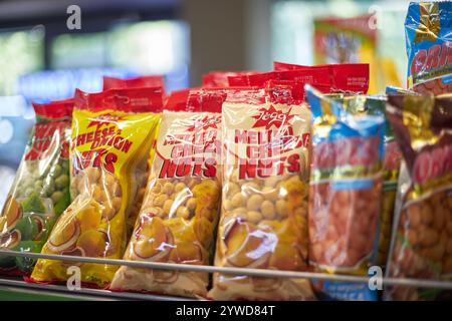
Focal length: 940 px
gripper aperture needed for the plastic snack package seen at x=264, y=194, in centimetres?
7.9cm
